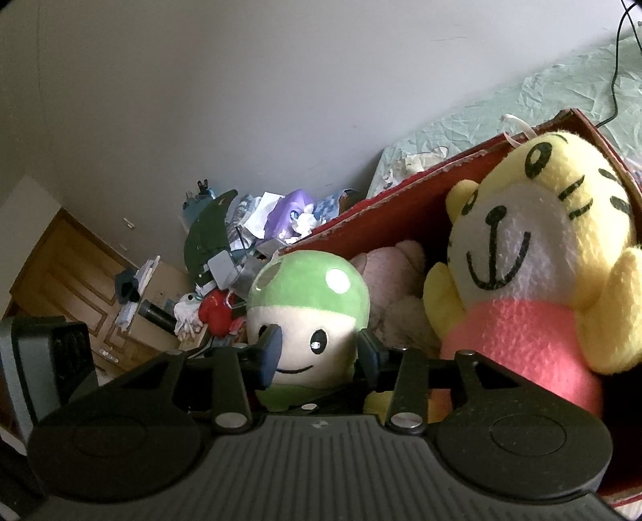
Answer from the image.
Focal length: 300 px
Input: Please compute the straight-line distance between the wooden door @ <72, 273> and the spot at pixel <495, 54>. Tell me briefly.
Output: Roughly 2.76 meters.
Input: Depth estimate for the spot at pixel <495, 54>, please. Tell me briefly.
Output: Roughly 0.35 meters.
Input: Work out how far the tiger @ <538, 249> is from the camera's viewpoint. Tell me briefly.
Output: Estimated at 0.10 meters.
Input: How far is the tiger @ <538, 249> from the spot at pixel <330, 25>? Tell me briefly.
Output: Around 0.54 meters.
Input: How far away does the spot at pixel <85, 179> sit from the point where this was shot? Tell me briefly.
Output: Depth: 1.32 meters.
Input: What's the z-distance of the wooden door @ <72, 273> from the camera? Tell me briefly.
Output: 1.79 meters.
